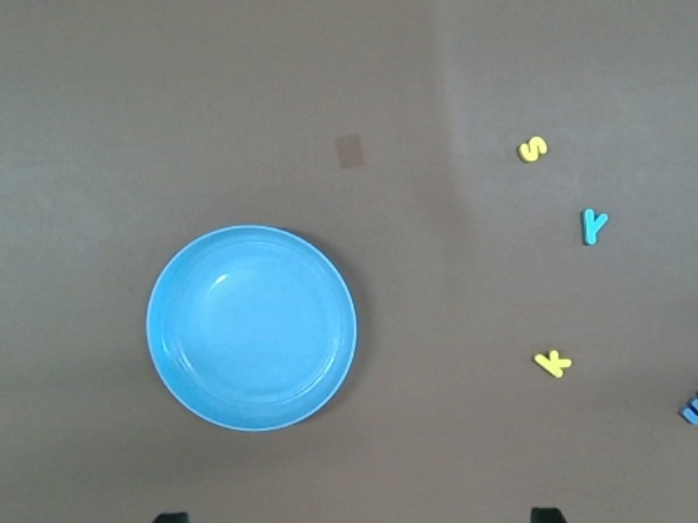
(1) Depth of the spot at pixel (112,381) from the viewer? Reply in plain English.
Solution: 23.2 in from the camera.
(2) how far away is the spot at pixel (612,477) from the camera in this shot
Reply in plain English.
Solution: Its depth is about 22.1 in.
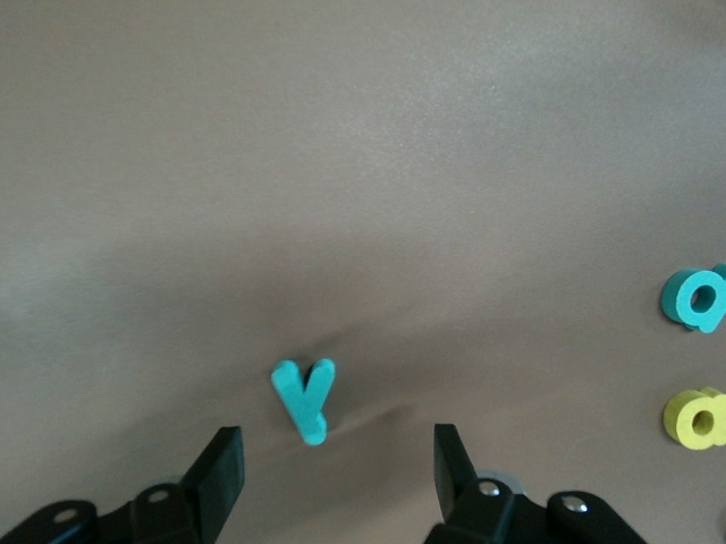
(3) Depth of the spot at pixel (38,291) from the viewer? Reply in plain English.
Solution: 6.5 in from the camera.
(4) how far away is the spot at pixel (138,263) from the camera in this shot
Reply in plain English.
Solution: Its depth is about 6.6 in.
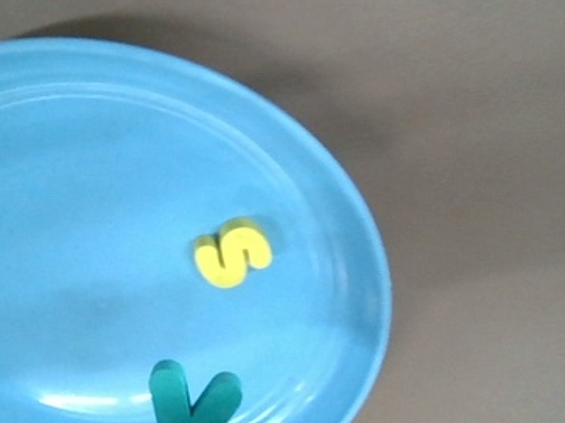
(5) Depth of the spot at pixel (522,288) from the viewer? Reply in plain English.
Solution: 9.3 in from the camera.
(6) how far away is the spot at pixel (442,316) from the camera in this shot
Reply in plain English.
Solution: Its depth is about 9.4 in.
